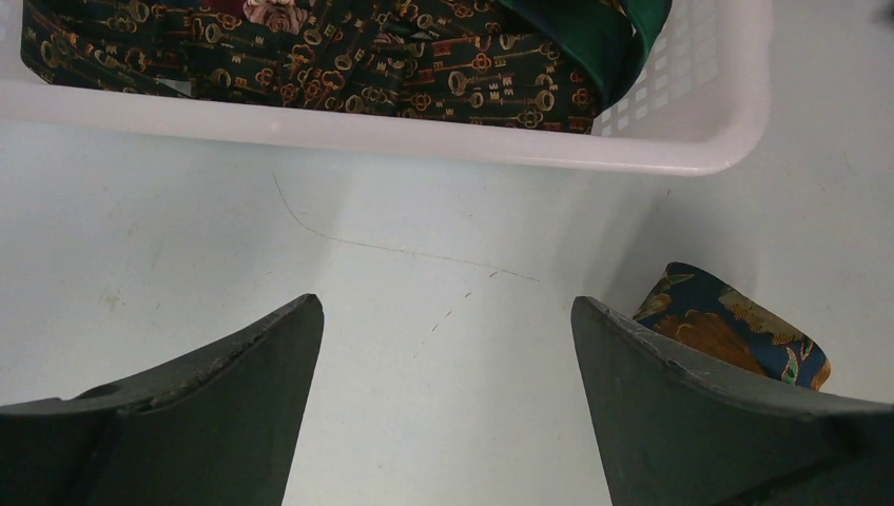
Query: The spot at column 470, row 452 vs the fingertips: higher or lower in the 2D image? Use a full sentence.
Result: The spot at column 470, row 452 is lower in the 2D image.
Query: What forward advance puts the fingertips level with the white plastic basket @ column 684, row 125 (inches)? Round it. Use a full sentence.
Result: The white plastic basket @ column 684, row 125 lies ahead of the gripper tips, along the gripper axis, by 4 inches.
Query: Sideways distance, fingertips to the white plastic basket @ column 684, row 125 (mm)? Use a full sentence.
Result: The lateral move that lines the hand up with the white plastic basket @ column 684, row 125 is 111 millimeters right.
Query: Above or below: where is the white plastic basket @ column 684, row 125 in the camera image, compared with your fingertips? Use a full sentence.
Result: In the camera image, the white plastic basket @ column 684, row 125 is above the fingertips.
